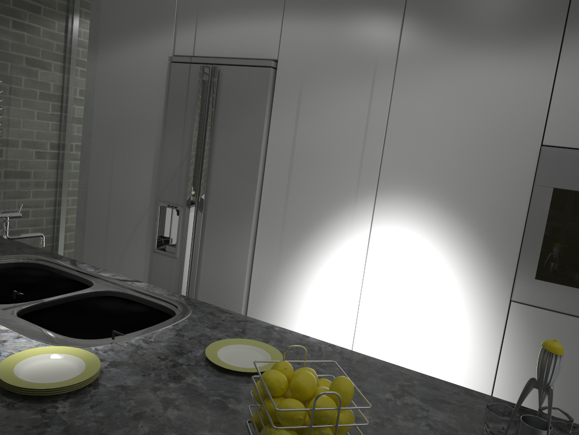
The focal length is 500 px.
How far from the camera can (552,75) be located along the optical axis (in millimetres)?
2128

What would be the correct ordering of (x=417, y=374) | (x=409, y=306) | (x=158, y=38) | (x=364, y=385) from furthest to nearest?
(x=158, y=38)
(x=409, y=306)
(x=417, y=374)
(x=364, y=385)

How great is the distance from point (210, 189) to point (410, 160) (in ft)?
3.90

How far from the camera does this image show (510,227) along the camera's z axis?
224 cm

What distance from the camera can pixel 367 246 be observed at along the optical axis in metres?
2.57

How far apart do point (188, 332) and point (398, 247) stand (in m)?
1.30

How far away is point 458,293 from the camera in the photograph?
2.37m

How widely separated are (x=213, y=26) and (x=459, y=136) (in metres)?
1.57

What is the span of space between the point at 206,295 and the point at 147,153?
1.00 m

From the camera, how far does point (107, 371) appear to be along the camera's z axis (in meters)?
1.23

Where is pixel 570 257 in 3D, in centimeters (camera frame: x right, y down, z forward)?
(119, 17, 213)

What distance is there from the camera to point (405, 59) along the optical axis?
95.2 inches

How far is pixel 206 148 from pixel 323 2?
1027 mm

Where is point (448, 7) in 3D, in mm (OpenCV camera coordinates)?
(733, -964, 2309)

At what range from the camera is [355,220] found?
2.59 meters

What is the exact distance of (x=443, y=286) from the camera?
2.40 m

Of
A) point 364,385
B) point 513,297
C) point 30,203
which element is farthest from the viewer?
point 30,203

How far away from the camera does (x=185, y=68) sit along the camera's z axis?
3.01 m

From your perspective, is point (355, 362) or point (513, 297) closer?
point (355, 362)

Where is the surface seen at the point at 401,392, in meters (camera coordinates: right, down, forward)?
(0.29, 0.46, 1.32)

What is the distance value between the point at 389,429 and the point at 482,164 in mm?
1507

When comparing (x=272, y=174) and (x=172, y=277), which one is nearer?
(x=272, y=174)

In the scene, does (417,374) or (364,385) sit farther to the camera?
(417,374)
